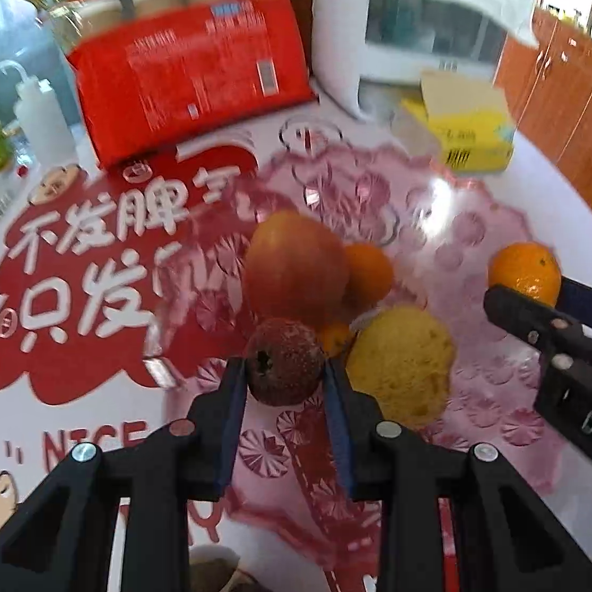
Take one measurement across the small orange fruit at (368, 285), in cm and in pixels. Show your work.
Real size ≈ 4.4 cm
Opposite edges: (368, 309), (369, 243)
Size in the image = sqrt((369 - 368)^2 + (309 - 243)^2) = 66 px
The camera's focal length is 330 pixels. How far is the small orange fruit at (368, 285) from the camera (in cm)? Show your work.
Distance = focal length * real size / size in the image = 330 * 4.4 / 66 = 22.0 cm
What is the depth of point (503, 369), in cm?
18.1
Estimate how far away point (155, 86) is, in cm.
28.0
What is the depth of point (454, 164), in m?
0.310
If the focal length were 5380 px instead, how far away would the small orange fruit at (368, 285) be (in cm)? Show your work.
Distance = focal length * real size / size in the image = 5380 * 4.4 / 66 = 358.7 cm
